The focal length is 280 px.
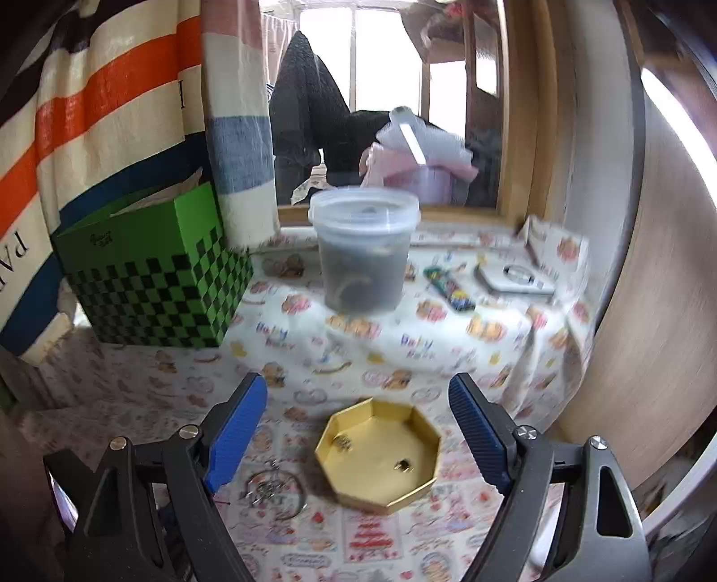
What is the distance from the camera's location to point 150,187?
0.229 meters

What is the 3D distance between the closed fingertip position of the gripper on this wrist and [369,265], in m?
0.117

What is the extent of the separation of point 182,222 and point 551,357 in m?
0.405

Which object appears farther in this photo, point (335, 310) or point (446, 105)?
point (446, 105)

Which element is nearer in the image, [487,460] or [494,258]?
[487,460]

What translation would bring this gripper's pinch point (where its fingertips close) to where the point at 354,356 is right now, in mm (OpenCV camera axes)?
(-5, 15, 128)

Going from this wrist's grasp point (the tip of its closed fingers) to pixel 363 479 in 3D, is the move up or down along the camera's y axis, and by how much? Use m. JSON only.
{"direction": "down", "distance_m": 0.149}

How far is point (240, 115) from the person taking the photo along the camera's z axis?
0.165 m

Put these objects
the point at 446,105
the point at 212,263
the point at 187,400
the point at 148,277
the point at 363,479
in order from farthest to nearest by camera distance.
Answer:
1. the point at 446,105
2. the point at 187,400
3. the point at 363,479
4. the point at 212,263
5. the point at 148,277

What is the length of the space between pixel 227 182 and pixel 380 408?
279 mm

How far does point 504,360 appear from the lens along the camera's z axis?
10.83 inches

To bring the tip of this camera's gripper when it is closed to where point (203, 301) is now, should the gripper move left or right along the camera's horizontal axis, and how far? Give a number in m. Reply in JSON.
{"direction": "left", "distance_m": 0.122}

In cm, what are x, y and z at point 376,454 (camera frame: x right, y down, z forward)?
(1.9, 16.9, 27.1)

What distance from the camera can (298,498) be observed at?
225 mm

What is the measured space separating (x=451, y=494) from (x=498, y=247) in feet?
1.007

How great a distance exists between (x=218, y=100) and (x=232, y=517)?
14.75 inches

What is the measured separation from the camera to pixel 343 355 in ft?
0.844

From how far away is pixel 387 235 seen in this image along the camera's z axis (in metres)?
0.210

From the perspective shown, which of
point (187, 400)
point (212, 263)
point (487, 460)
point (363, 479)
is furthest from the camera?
point (187, 400)

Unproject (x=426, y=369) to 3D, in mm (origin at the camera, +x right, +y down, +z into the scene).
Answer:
(69, 69, 268)

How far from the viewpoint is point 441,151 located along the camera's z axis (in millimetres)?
336

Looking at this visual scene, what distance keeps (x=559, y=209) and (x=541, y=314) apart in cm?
17.0

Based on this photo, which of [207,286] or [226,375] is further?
[226,375]

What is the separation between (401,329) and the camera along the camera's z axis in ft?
0.805

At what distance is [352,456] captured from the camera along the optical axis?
27.0 cm

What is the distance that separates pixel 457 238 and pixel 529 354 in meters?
0.165

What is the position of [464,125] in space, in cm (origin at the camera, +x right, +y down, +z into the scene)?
(17.8, -29.6, 36.8)
